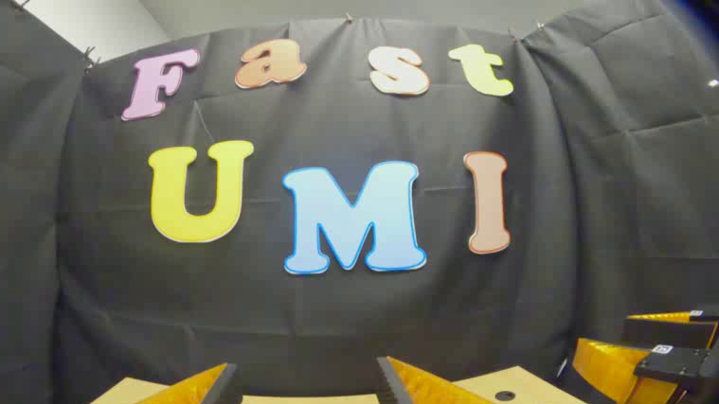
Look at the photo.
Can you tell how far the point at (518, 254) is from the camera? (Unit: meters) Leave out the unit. 0.952
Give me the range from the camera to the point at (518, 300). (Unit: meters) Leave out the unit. 0.903
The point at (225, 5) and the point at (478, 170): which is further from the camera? point at (225, 5)
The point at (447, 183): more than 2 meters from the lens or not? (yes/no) No.
